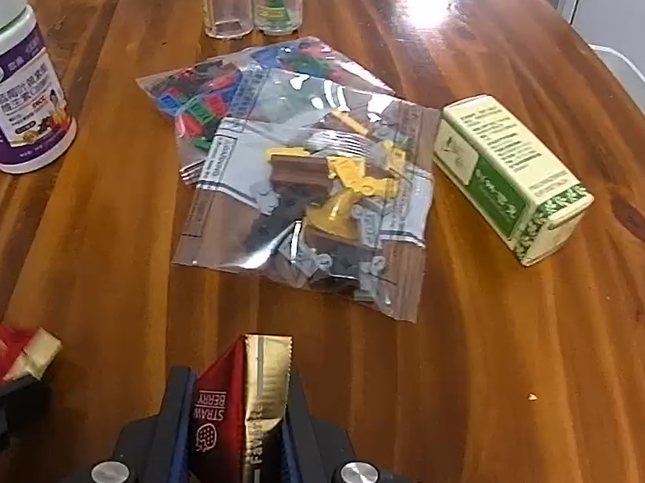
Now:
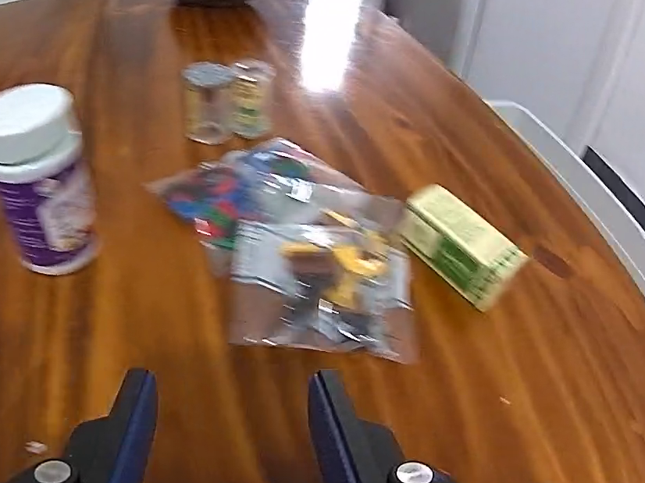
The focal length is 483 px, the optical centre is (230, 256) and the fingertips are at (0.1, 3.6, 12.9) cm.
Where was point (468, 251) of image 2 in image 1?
[514, 181]
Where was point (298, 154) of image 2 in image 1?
[322, 51]
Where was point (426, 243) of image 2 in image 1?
[462, 165]
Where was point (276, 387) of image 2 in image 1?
[217, 321]
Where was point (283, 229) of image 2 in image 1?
[276, 130]
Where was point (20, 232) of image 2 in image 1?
out of view
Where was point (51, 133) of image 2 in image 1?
out of view
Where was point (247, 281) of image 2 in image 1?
[212, 188]
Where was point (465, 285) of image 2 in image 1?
[507, 226]
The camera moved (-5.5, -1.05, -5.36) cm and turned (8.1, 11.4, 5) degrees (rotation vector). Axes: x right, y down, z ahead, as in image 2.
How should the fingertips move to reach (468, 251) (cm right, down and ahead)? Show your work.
Match in image 1: (514, 181)
Lens distortion: noticeable, but triangulation still works here
With the camera's turn undone = (514, 181) rotated by (-8.1, -11.4, -5) degrees = (390, 235)
Parallax in x = 390 - 468 = -78 px
Pixels from centre = 390 - 230 = 160 px
Depth = (focal length × move right - pixels from centre × move ahead) / parallax = (483 × (-5.5) - 160 × (-5.36)) / (-78) = (-2656.5 - (-857.6)) / (-78) = -1798.9 / (-78) = 23.1 cm
Right of the camera ≈ 12.5 cm
Down from the camera ≈ -0.3 cm
Offset = (right, down, depth) - fingertips = (12.5, -0.3, 23.1) - (0.1, 3.6, 12.9) = (12.4, -3.9, 10.2) cm
Would closing now pinch that exact spot? no
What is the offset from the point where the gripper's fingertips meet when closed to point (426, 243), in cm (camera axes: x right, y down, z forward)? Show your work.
Match in image 1: (462, 165)
Lens distortion: noticeable, but triangulation still works here
With the camera's turn undone = (462, 165) rotated by (-8.1, -11.4, -5) degrees = (345, 224)
Parallax in x = 345 - 426 = -81 px
Pixels from centre = 345 - 230 = 115 px
Depth = (focal length × move right - pixels from centre × move ahead) / parallax = (483 × (-5.5) - 115 × (-5.36)) / (-81) = (-2656.5 - (-616.4)) / (-81) = -2040.1 / (-81) = 25.2 cm
Right of the camera ≈ 10.9 cm
Down from the camera ≈ -0.7 cm
Offset = (right, down, depth) - fingertips = (10.9, -0.7, 25.2) - (0.1, 3.6, 12.9) = (10.8, -4.3, 12.3) cm
Would closing now pinch that exact spot? no
